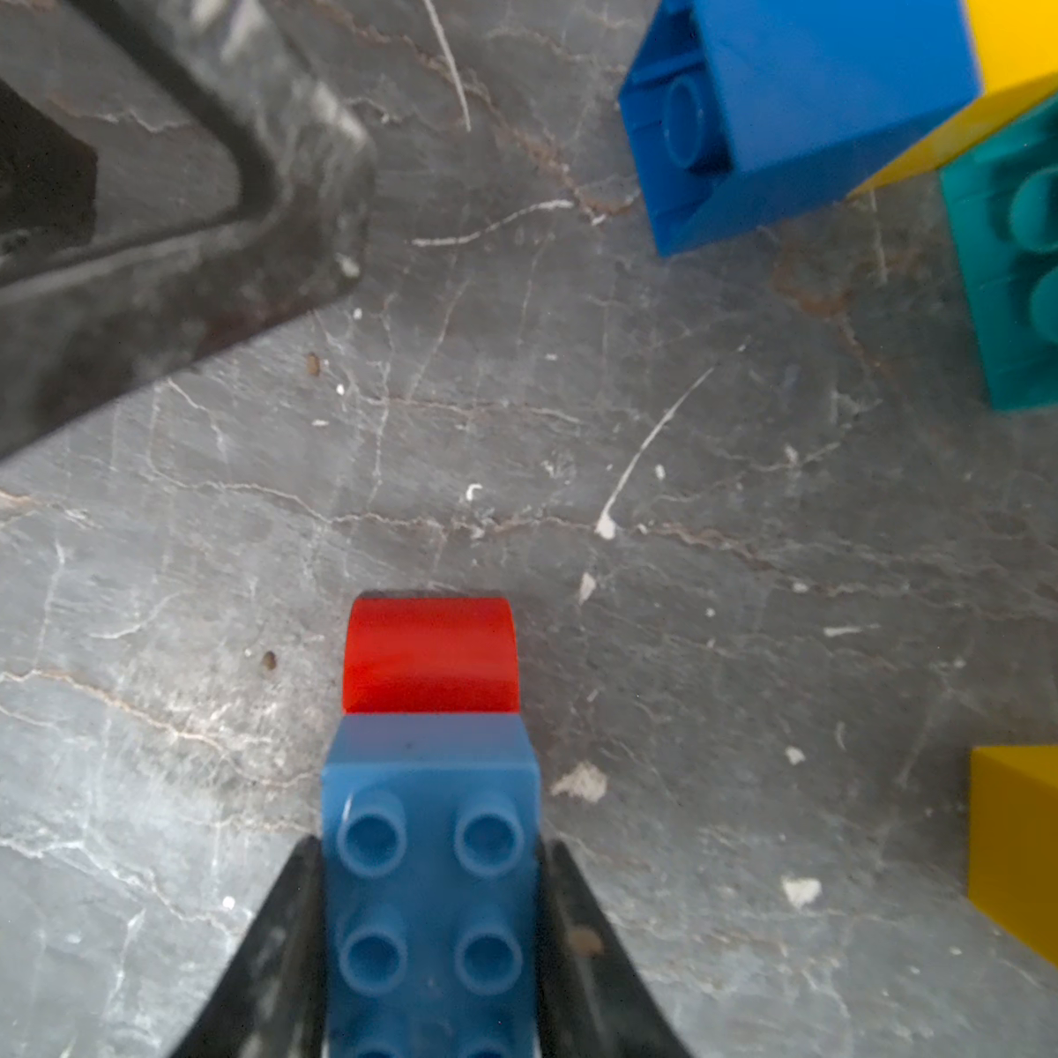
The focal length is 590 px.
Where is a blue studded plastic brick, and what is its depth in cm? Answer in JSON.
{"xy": [433, 784], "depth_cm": 8.0}
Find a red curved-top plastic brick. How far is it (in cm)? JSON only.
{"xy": [463, 681], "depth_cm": 9.7}
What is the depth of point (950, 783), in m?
0.123
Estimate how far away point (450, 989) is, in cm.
7.9
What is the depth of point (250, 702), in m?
0.123
